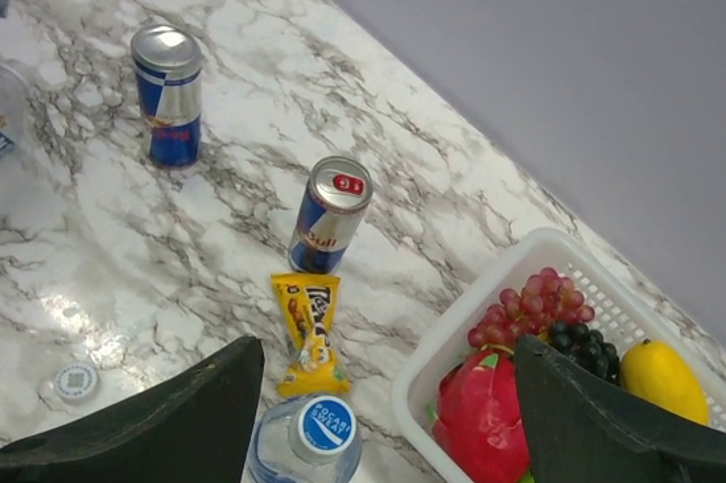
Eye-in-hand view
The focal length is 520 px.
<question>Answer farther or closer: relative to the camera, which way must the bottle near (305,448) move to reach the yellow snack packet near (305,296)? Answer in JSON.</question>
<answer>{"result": "farther"}</answer>
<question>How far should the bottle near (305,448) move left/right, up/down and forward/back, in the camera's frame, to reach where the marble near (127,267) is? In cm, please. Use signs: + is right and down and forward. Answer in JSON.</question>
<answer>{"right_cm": -20.2, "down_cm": -9.3, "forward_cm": 21.1}</answer>
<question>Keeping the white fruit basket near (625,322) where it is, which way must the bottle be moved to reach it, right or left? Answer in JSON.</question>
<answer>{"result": "right"}</answer>
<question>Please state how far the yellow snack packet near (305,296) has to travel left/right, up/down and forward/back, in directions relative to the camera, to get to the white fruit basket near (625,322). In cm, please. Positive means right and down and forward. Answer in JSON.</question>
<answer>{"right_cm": 31.0, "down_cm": 2.8, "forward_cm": 4.0}</answer>
